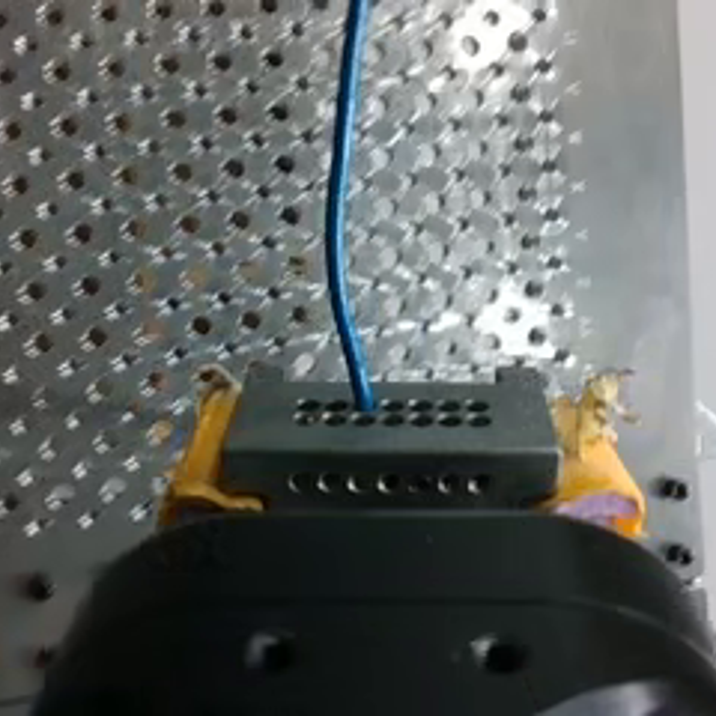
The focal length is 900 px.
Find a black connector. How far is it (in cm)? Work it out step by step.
Position in the image: (386, 463)
Endpoints: (225, 440), (556, 440)
Apparent size = 556 - 225 = 331 px
True size ≈ 4.4 cm
Distance from the camera = focal length × true size / apparent size = 900 × 4.4 / 331 = 12.0 cm
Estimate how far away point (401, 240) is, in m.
0.367
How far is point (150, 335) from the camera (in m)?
0.355
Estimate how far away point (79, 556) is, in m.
0.358
